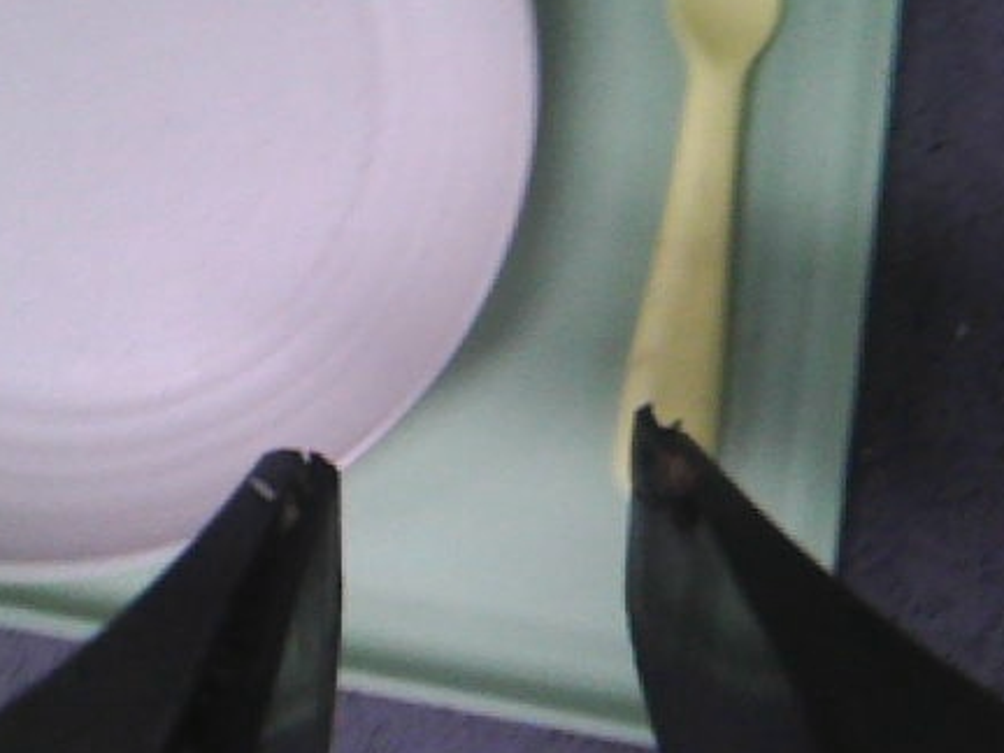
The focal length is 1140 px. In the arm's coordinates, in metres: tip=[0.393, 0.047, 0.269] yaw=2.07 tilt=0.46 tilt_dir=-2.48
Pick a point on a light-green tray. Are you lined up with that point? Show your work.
Light-green tray: at (486, 514)
Where the gripper would land: (533, 413)
Offset right in the image: about -0.012 m
Offset up in the image: about -0.023 m
Image right, in the arm's axes = (cos(yaw), sin(yaw)) = (cos(2.07), sin(2.07)) = (-0.479, 0.878)
Image up, in the arm's axes = (-sin(yaw), cos(yaw)) = (-0.878, -0.479)
Move = offset right * image right + offset up * image up = -0.012 * (-0.479, 0.878) + (-0.023) * (-0.878, -0.479) = (0.026, 0.000) m
Target = tip + move = (0.393, 0.047) + (0.026, 0.000) = (0.419, 0.047) m
Length of the move = sqrt(0.026^2 + 0.000^2) = 0.026 m
Lined up (within 0.02 m)? 0.026 >= 0.02, so no
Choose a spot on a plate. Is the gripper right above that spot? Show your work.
Plate: at (175, 61)
Where the gripper would land: (533, 413)
Offset right in the image: about -0.082 m
Offset up in the image: about 0.087 m
Image right, in the arm's axes = (cos(yaw), sin(yaw)) = (cos(2.07), sin(2.07)) = (-0.479, 0.878)
Image up, in the arm's axes = (-sin(yaw), cos(yaw)) = (-0.878, -0.479)
Move = offset right * image right + offset up * image up = -0.082 * (-0.479, 0.878) + 0.087 * (-0.878, -0.479) = (-0.037, -0.114) m
Target = tip + move = (0.393, 0.047) + (-0.037, -0.114) = (0.356, -0.067) m
Length of the move = sqrt((-0.037)^2 + (-0.114)^2) = 0.120 m
Lined up (within 0.02 m)? 0.120 >= 0.02, so no
